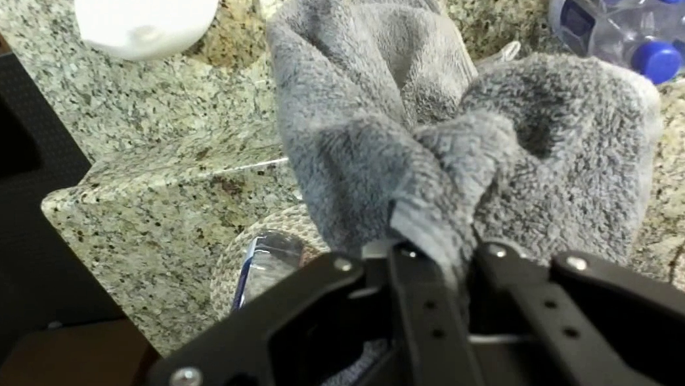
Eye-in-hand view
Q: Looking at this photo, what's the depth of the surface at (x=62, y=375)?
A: 198.3 centimeters
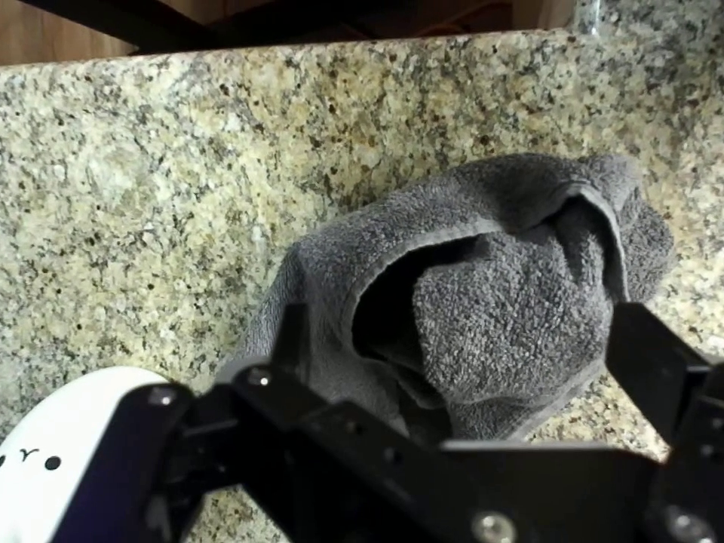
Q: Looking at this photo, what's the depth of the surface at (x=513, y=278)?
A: 25.5 centimeters
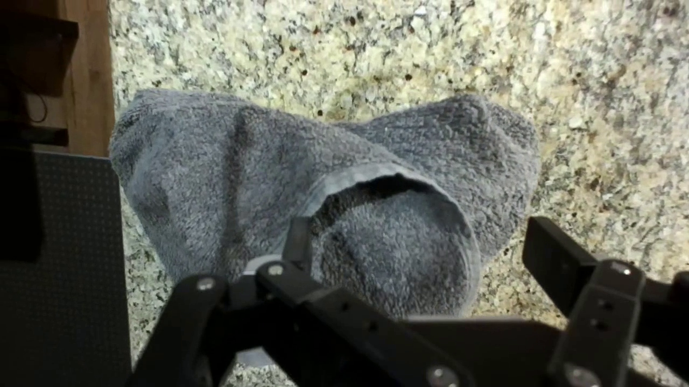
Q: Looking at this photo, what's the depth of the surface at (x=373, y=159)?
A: 17.1 centimeters
